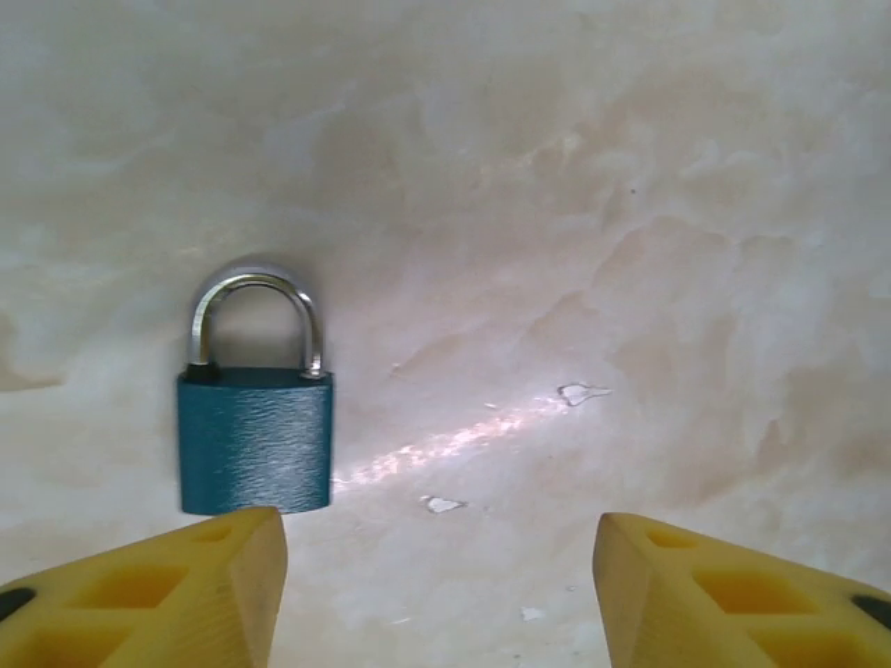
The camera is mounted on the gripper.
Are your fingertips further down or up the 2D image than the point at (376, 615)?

The fingertips are further up in the 2D image.

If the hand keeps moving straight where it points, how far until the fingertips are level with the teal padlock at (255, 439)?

0.038 m ahead.

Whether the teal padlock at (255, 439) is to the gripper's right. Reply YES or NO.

NO

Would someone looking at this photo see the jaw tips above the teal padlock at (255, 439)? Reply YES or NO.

NO.

